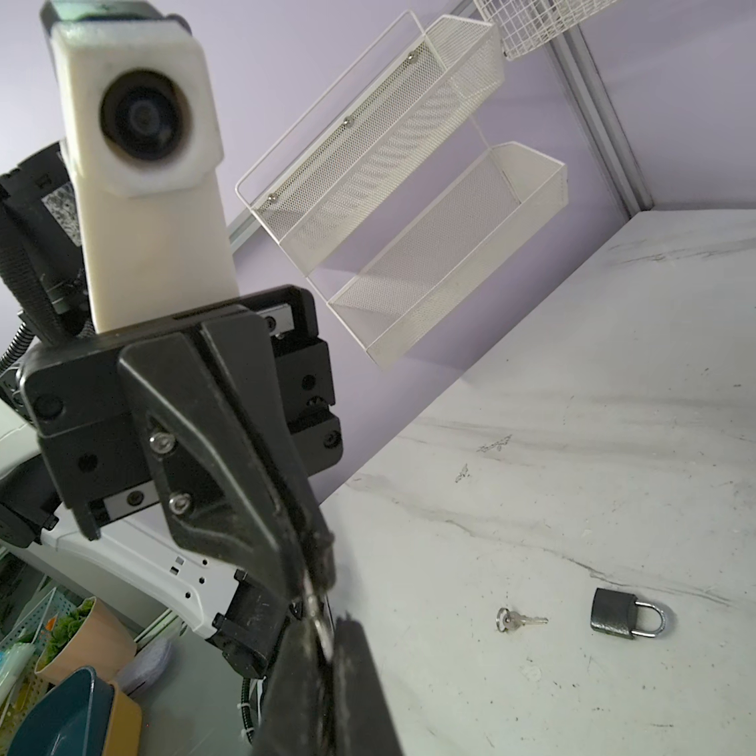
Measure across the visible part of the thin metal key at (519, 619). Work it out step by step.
Real size: about 4.4 cm
Edge pixels: (496, 619), (547, 619)
Size in the image = 547 - 496 = 51 px
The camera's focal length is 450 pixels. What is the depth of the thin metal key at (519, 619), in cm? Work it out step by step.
Depth = focal length * real size / size in the image = 450 * 4.4 / 51 = 38.8 cm
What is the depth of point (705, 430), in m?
0.412
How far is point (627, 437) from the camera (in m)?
0.460
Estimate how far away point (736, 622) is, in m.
0.311
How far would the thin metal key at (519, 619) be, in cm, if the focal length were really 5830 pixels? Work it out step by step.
Depth = focal length * real size / size in the image = 5830 * 4.4 / 51 = 503.0 cm
